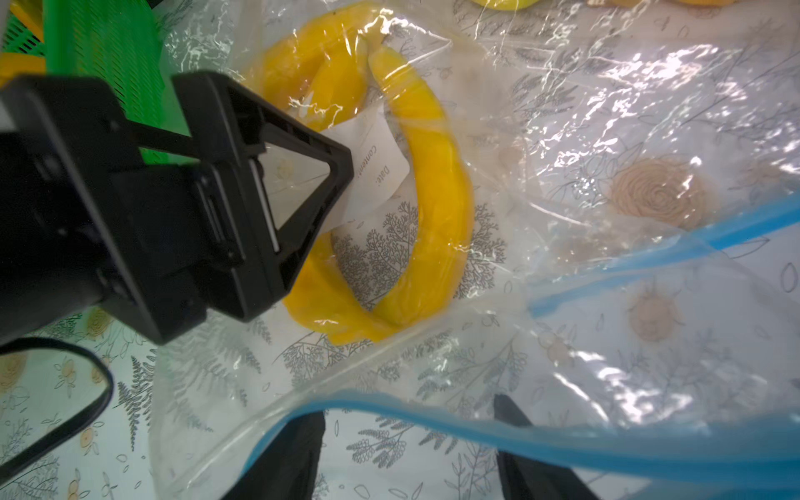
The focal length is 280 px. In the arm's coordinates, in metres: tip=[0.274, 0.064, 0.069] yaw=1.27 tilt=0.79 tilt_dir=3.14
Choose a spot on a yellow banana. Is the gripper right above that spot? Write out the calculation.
Yellow banana: at (337, 91)
Going straight down, the gripper lands at: (436, 386)
Offset right in the image ≈ -0.055 m
Offset up in the image ≈ 0.167 m
Image right, in the arm's axes = (cos(yaw), sin(yaw)) = (cos(1.27), sin(1.27)) = (0.296, 0.955)
Image up, in the arm's axes = (-sin(yaw), cos(yaw)) = (-0.955, 0.296)
Move = offset right × image right + offset up × image up = -0.055 × (0.296, 0.955) + 0.167 × (-0.955, 0.296) = (-0.176, -0.003) m
New position = tip + move = (0.274, 0.064) + (-0.176, -0.003) = (0.098, 0.061) m
Distance to move = √((-0.176)² + (-0.003)²) = 0.176 m
Lined up (within 0.02 m)? 0.176 ≥ 0.02, so no
